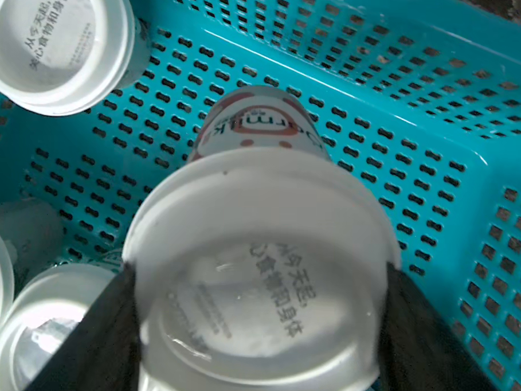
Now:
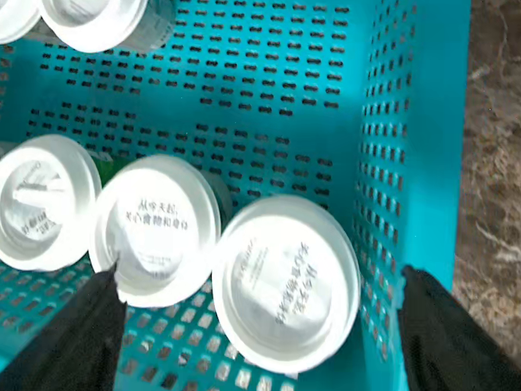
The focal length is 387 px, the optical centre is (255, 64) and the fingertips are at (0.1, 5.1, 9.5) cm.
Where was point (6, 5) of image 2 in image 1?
[59, 69]
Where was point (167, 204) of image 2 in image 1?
out of view
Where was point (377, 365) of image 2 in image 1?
out of view
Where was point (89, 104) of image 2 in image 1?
[119, 169]
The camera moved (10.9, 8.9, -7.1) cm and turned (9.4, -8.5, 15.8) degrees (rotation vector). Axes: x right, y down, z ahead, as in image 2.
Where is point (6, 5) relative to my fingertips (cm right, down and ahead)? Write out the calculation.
Same point in image 1: (59, 69)
Lens distortion: small
Corrected for the turn = (59, 69) rotated by (-9.4, 8.5, -15.8) degrees = (139, 174)
Shift in y = 174 − 5 = 169 px
Pixels from centre = 174 − 64 = 110 px
Depth = (focal length × move down − pixels from centre × move ahead) / shift = (387 × 8.9 − 110 × (-7.1)) / 169 = (3444.3 − (-781)) / 169 = 4225.3 / 169 = 25.0 cm
Right of the camera ≈ -16.1 cm
Down from the camera ≈ -3.6 cm
Offset = (right, down, depth) − fingertips = (-16.1, -3.6, 25.0) − (0.1, 5.1, 9.5) = (-16.2, -8.7, 15.5) cm
Is that point where the fingertips would close? no
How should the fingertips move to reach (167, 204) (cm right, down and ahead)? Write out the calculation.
Same point in image 1: out of view, so can't triangulate
Estimated depth ≈ 20.5 cm
Right of the camera ≈ -4.6 cm
Down from the camera ≈ 6.9 cm
Offset = (right, down, depth) − fingertips = (-4.6, 6.9, 20.5) − (0.1, 5.1, 9.5) = (-4.7, 1.8, 11.0) cm
Is that point where the fingertips would close? no
